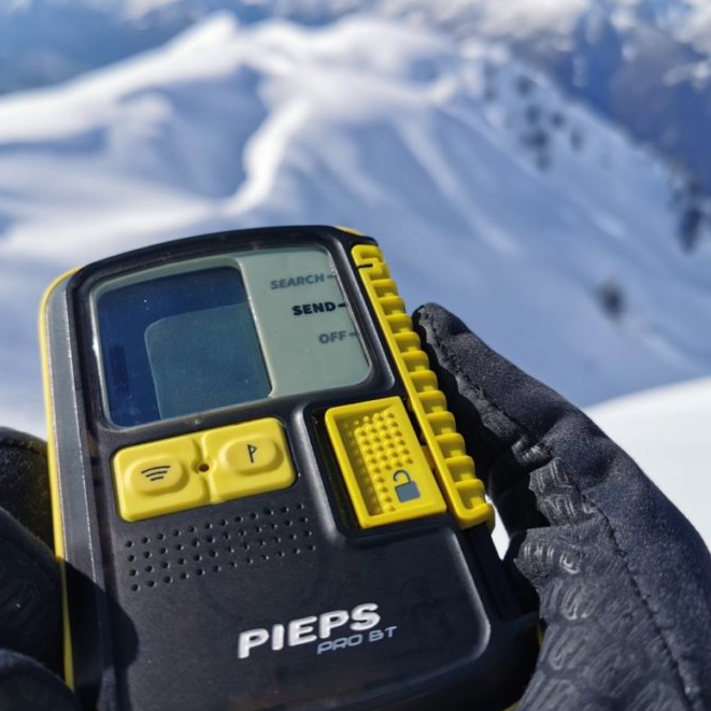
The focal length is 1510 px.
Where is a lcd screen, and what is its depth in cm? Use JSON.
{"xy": [178, 346], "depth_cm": 30.7}
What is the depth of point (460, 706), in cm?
24.7
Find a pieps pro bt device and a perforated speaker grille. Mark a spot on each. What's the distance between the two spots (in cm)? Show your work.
Pieps pro bt device: at (266, 530), depth ≈ 26.6 cm
Perforated speaker grille: at (215, 544), depth ≈ 26.4 cm
Difference in the image plane ≈ 0.9 cm
Depth difference = 26.6 − 26.4 = 0.2 cm
Total distance = √(difference in the image plane² + depth difference²) = √(0.9² + 0.2²) = 0.9 cm
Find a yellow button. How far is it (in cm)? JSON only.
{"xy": [383, 463], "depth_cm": 27.9}
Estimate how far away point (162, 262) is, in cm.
31.8
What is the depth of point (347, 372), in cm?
29.8
